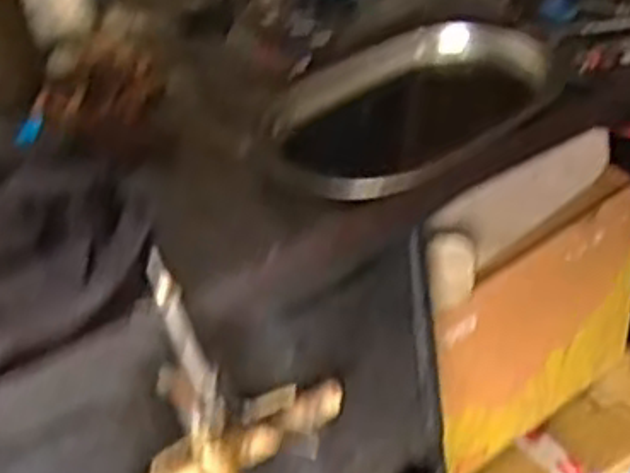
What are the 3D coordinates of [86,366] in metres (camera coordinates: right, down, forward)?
(-0.114, 0.065, 0.536)

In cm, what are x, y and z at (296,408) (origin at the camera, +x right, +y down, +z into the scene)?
(-0.9, 10.4, 62.2)

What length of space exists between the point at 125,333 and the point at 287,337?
0.110 meters

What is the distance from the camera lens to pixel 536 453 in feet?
3.164

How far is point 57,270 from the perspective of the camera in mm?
535

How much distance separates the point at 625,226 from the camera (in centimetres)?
84.5

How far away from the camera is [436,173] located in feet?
1.949

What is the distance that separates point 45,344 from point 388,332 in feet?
0.798

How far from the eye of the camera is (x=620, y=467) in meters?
0.929

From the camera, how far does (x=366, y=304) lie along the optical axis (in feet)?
2.132

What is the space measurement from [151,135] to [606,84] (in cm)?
32.2

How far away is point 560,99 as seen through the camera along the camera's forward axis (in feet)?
2.184

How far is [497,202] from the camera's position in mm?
773

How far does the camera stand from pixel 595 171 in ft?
2.621

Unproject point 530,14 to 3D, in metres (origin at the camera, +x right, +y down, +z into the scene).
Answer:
(0.173, -0.178, 0.775)
